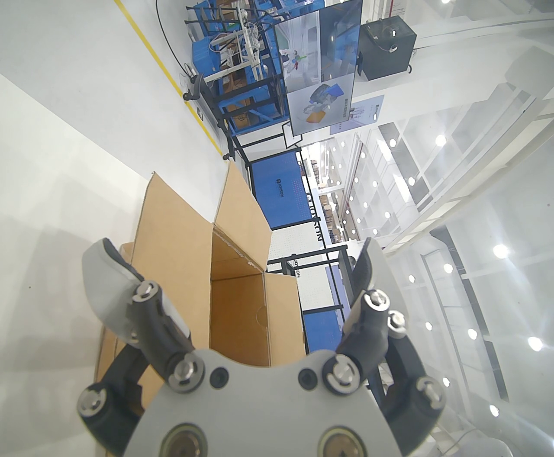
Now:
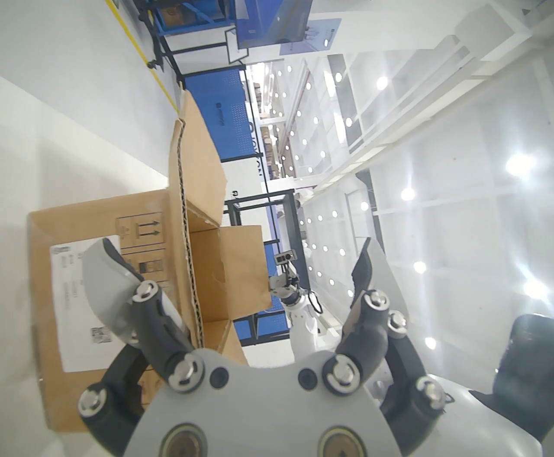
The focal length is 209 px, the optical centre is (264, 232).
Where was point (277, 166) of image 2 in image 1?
[338, 230]
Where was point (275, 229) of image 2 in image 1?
[338, 293]
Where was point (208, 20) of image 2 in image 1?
[268, 119]
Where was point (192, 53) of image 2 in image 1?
[257, 145]
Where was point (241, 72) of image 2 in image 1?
[297, 153]
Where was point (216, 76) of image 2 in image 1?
[277, 159]
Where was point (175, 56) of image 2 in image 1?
[244, 149]
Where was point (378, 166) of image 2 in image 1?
[456, 222]
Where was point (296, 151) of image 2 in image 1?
[357, 214]
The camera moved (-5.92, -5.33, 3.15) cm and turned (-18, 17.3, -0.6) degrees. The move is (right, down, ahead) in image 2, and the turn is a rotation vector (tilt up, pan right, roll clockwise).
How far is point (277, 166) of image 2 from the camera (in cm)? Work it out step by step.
In image 1: (338, 230)
Lens distortion: small
With the camera's turn undone = (338, 230) rotated by (18, -17.3, 0.6) degrees = (274, 164)
Parallax in x = 274 − 277 = -3 px, too small to triangulate
Depth ≈ 567.0 cm
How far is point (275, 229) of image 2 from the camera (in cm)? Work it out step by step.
In image 1: (338, 293)
Lens distortion: small
With the camera's turn undone = (338, 293) rotated by (18, -17.3, 0.6) degrees = (270, 224)
Parallax in x = 270 − 275 = -5 px, too small to triangulate
Depth ≈ 331.0 cm
